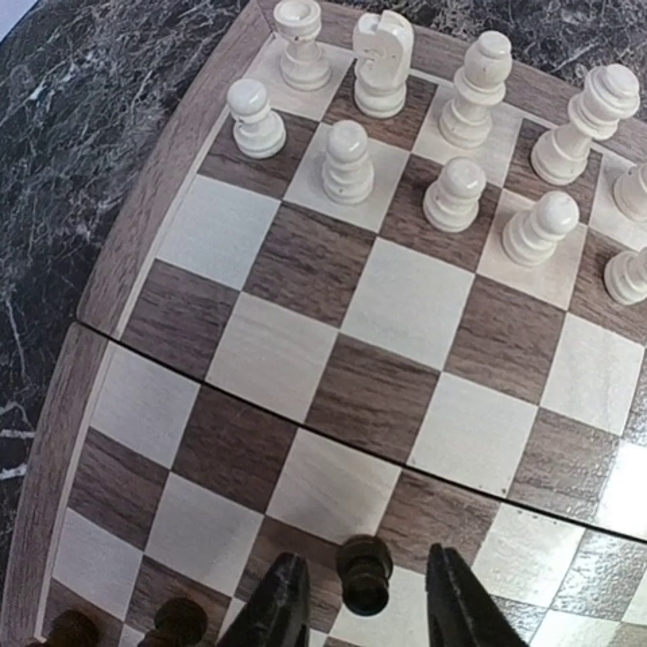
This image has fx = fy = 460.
TCP to the board at (x=325, y=371), side/vertical/depth components? Use inches. Answer in a sentence. -> I'd say 0.5 inches to the left, 0.9 inches up and 1.9 inches forward.
Please estimate how far the dark pawn at (x=364, y=565) lies ahead of the gripper tips along its pointing axis. Use inches. Tell me briefly. -> Still 0.4 inches.
hand lined up w/ the dark pawn at (x=364, y=565) to within 1 inch? -> Yep
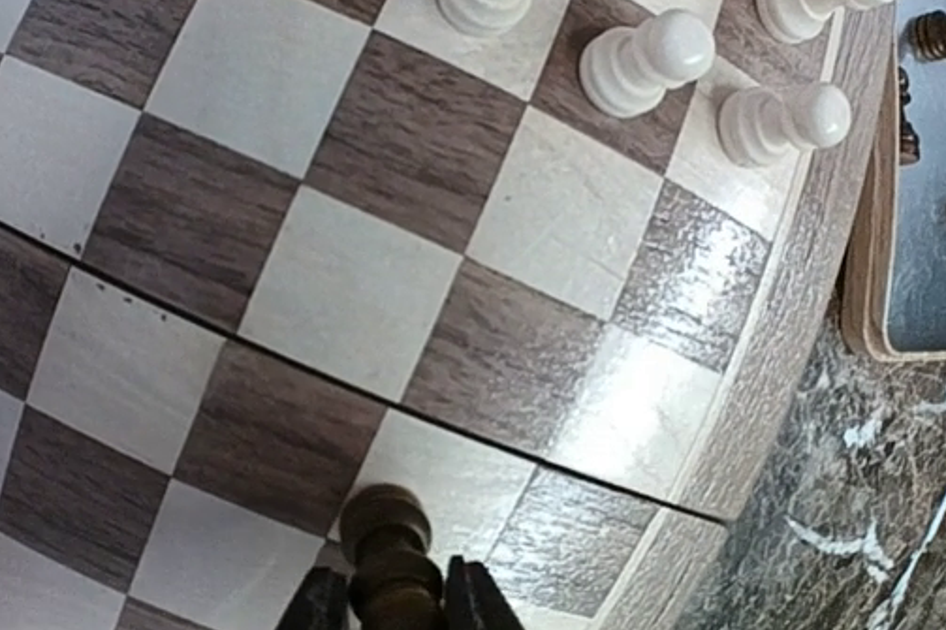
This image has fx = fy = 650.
TCP to the tray at (x=922, y=275), side/vertical/depth components? Use inches. Answer in a sentence. -> I'd say 6.5 inches to the right, 0.7 inches up and 2.9 inches forward.
